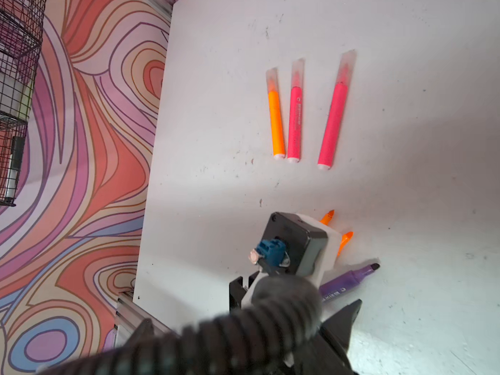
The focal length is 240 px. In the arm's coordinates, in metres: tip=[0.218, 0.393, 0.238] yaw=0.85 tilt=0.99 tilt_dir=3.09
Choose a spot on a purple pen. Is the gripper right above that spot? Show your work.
Purple pen: pixel (332, 289)
Where the gripper would land: (367, 289)
Offset right in the image ≈ -0.032 m
Offset up in the image ≈ -0.001 m
Image right, in the arm's axes = (cos(yaw), sin(yaw)) = (cos(0.85), sin(0.85)) = (0.660, 0.751)
Image up, in the arm's axes = (-sin(yaw), cos(yaw)) = (-0.751, 0.660)
Move = offset right * image right + offset up * image up = -0.032 * (0.660, 0.751) + (-0.001) * (-0.751, 0.660) = (-0.020, -0.025) m
Target = tip + move = (0.218, 0.393) + (-0.020, -0.025) = (0.198, 0.368) m
Length of the move = sqrt((-0.020)^2 + (-0.025)^2) = 0.032 m
Lined up (within 0.02 m)? 0.032 >= 0.02, so no
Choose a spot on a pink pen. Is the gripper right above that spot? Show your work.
Pink pen: pixel (325, 163)
Where the gripper would land: (367, 289)
Offset right in the image ≈ -0.026 m
Offset up in the image ≈ 0.134 m
Image right, in the arm's axes = (cos(yaw), sin(yaw)) = (cos(0.85), sin(0.85)) = (0.660, 0.751)
Image up, in the arm's axes = (-sin(yaw), cos(yaw)) = (-0.751, 0.660)
Move = offset right * image right + offset up * image up = -0.026 * (0.660, 0.751) + 0.134 * (-0.751, 0.660) = (-0.118, 0.069) m
Target = tip + move = (0.218, 0.393) + (-0.118, 0.069) = (0.100, 0.462) m
Length of the move = sqrt((-0.118)^2 + 0.069^2) = 0.137 m
Lined up (within 0.02 m)? 0.137 >= 0.02, so no
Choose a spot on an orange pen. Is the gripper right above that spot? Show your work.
Orange pen: pixel (272, 75)
Where the gripper would land: (367, 289)
Offset right in the image ≈ -0.091 m
Offset up in the image ≈ 0.287 m
Image right, in the arm's axes = (cos(yaw), sin(yaw)) = (cos(0.85), sin(0.85)) = (0.660, 0.751)
Image up, in the arm's axes = (-sin(yaw), cos(yaw)) = (-0.751, 0.660)
Move = offset right * image right + offset up * image up = -0.091 * (0.660, 0.751) + 0.287 * (-0.751, 0.660) = (-0.276, 0.121) m
Target = tip + move = (0.218, 0.393) + (-0.276, 0.121) = (-0.058, 0.514) m
Length of the move = sqrt((-0.276)^2 + 0.121^2) = 0.301 m
Lined up (within 0.02 m)? 0.301 >= 0.02, so no
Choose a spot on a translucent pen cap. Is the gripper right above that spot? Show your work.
Translucent pen cap: pixel (298, 65)
Where the gripper would land: (367, 289)
Offset right in the image ≈ -0.050 m
Offset up in the image ≈ 0.282 m
Image right, in the arm's axes = (cos(yaw), sin(yaw)) = (cos(0.85), sin(0.85)) = (0.660, 0.751)
Image up, in the arm's axes = (-sin(yaw), cos(yaw)) = (-0.751, 0.660)
Move = offset right * image right + offset up * image up = -0.050 * (0.660, 0.751) + 0.282 * (-0.751, 0.660) = (-0.245, 0.149) m
Target = tip + move = (0.218, 0.393) + (-0.245, 0.149) = (-0.027, 0.542) m
Length of the move = sqrt((-0.245)^2 + 0.149^2) = 0.287 m
Lined up (within 0.02 m)? 0.287 >= 0.02, so no
